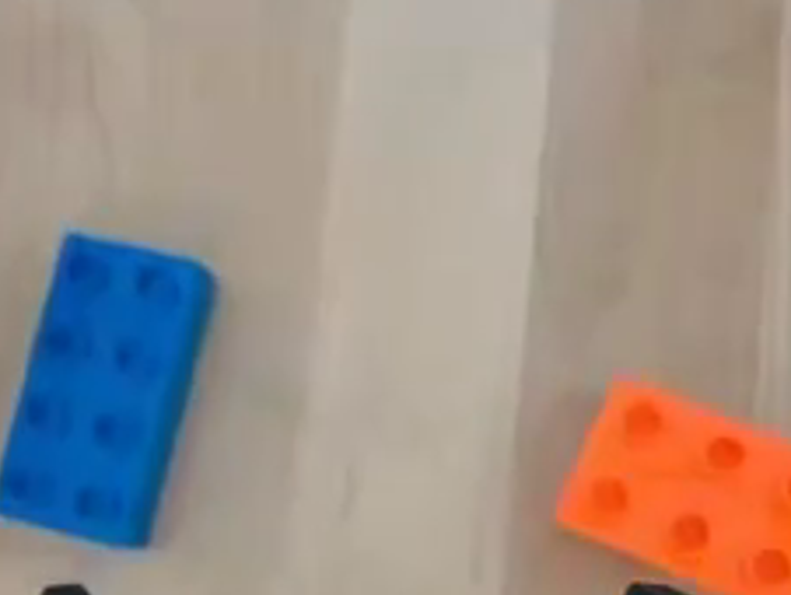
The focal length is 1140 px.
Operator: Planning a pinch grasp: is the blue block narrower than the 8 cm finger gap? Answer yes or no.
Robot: Yes
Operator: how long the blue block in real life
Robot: About 6.3 cm
